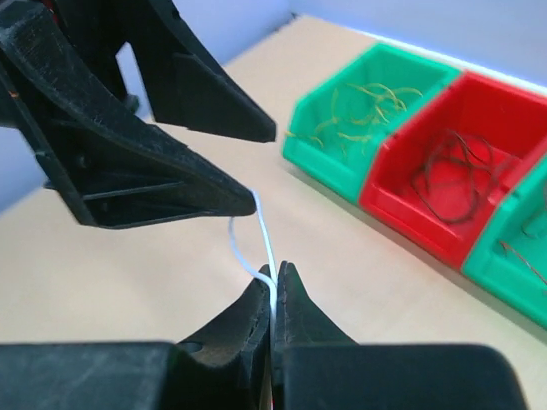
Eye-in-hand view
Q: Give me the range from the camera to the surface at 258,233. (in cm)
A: 44 centimetres
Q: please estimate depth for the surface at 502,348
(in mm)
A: 305 millimetres
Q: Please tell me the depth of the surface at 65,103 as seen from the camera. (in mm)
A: 130 millimetres
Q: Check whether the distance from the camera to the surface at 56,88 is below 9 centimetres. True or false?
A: False
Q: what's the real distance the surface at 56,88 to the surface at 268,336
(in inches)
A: 4 inches
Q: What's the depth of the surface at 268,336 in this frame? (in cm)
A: 8 centimetres
